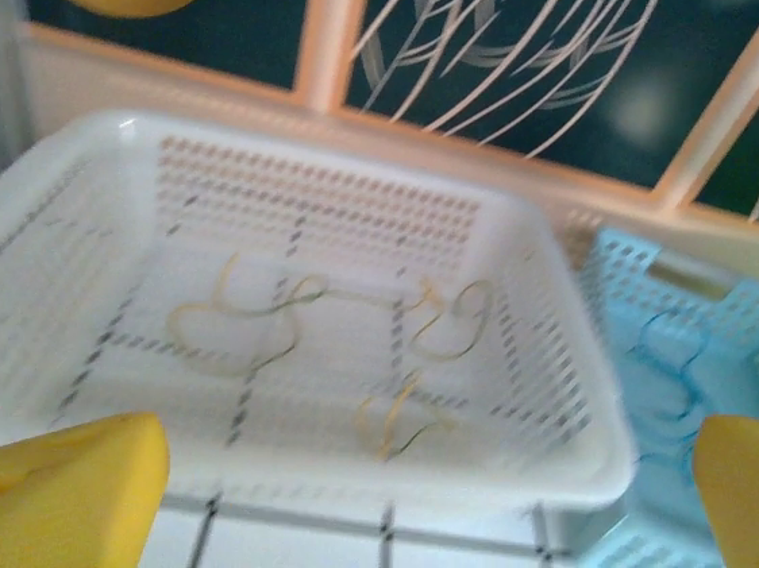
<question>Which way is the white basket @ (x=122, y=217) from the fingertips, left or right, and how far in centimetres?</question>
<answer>left: 22.4 centimeters</answer>
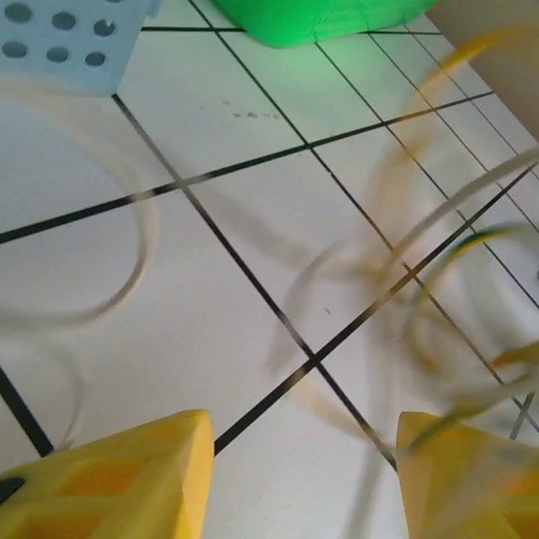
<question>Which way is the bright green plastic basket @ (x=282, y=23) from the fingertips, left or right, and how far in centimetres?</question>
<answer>left: 1.2 centimeters</answer>
